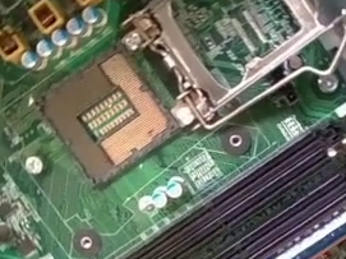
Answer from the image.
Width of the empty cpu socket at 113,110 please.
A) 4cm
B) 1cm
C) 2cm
A
